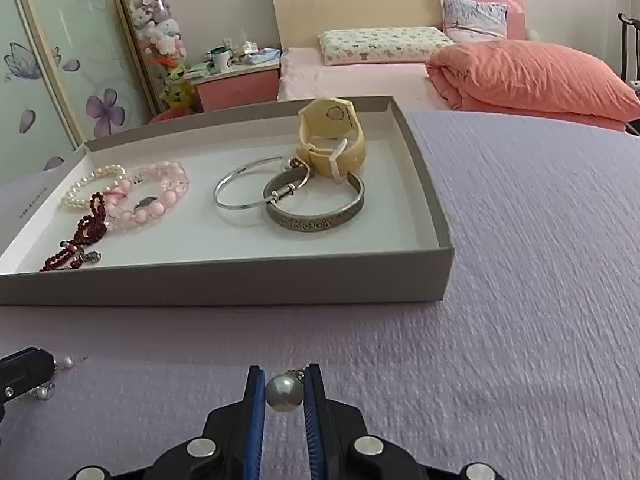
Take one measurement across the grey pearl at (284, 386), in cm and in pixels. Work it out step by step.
Physical span ≈ 1.3 cm
Edge pixels: (284, 372), (284, 412)
Span in the image = 412 - 372 = 40 px
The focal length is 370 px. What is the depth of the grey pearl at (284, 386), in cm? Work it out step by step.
Depth = focal length · physical span / span in the image = 370 · 1.3 / 40 = 12.0 cm
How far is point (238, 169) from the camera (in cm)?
27.6
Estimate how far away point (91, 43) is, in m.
1.341
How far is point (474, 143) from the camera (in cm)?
27.2
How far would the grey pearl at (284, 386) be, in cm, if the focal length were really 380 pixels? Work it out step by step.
Depth = focal length · physical span / span in the image = 380 · 1.3 / 40 = 12.3 cm
